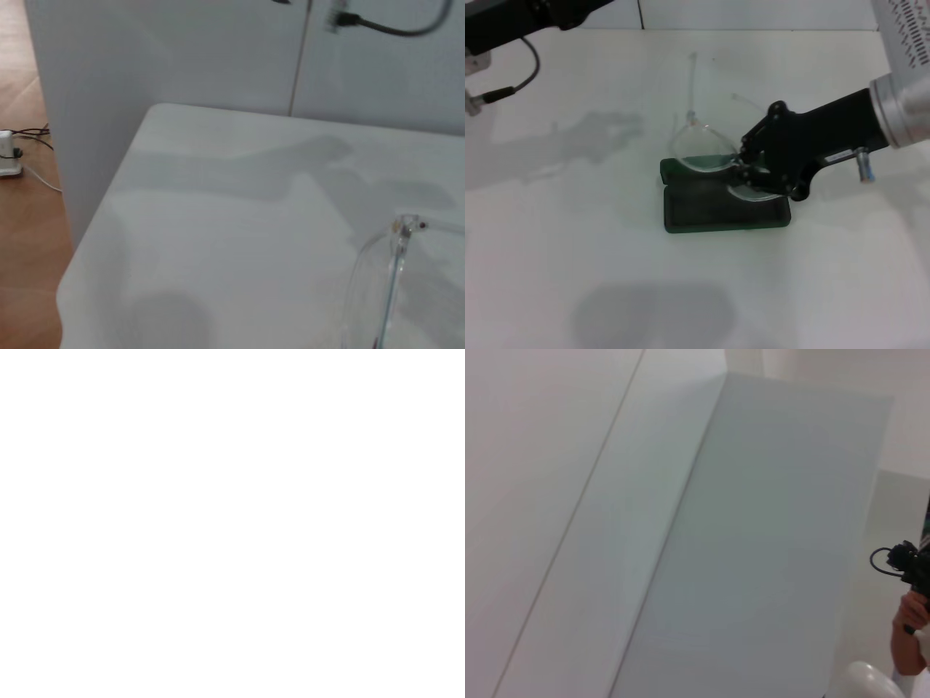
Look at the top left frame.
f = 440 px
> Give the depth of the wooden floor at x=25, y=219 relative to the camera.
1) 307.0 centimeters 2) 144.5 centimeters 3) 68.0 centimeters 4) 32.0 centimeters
2
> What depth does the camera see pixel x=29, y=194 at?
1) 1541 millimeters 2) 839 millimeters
1
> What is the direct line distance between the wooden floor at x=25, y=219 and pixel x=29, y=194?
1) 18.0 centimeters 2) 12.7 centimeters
2
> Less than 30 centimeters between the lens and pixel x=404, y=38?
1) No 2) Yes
1
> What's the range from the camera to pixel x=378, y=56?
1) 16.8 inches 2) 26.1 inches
2
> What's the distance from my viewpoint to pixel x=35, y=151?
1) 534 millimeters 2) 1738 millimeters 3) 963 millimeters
2
